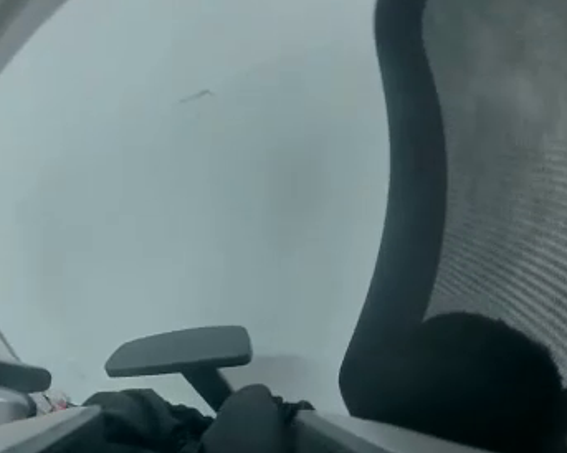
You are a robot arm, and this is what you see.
### Is the distance from the camera to pixel (194, 333) smaller than the distance from the camera to pixel (276, 391)?
yep

### Estimate the camera's range to pixel (200, 255). No need to be exact.
~42cm

### What distance separates pixel (181, 147) from the camera? No need to be exact.
~37cm

### I'd like the distance from the camera to pixel (309, 265). No need to be exact.
~41cm

### Could you tell me how far apart pixel (309, 265) and pixel (276, 391) really are? No need to be exact.
~32cm

### Please report the distance between the lens and pixel (303, 210). No need to be exact.
~39cm

### Estimate how far from the lens pixel (195, 293) is. No need to be exact.
~44cm

